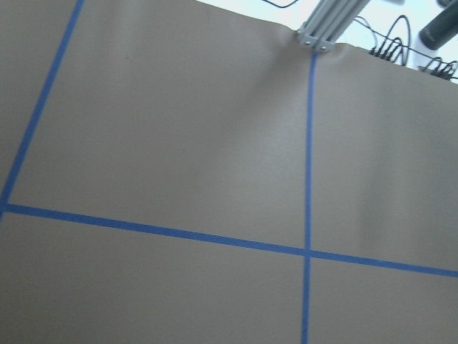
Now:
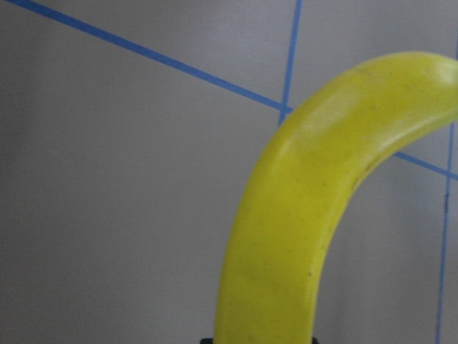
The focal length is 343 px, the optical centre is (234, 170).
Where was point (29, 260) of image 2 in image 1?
out of view
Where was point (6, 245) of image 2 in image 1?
out of view
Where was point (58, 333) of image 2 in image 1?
out of view
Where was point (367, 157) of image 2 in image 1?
out of view
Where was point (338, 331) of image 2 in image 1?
out of view
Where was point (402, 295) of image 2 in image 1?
out of view
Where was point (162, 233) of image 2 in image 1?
out of view
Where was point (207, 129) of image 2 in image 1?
[188, 283]
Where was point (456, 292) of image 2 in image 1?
out of view
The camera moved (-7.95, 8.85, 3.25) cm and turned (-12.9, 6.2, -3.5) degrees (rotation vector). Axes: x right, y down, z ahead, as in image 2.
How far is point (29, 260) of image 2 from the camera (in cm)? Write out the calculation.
In image 1: out of view, so can't triangulate
Estimated depth ≈ 32.7 cm
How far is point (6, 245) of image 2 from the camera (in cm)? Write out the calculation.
In image 1: out of view, so can't triangulate
Estimated depth ≈ 32.1 cm
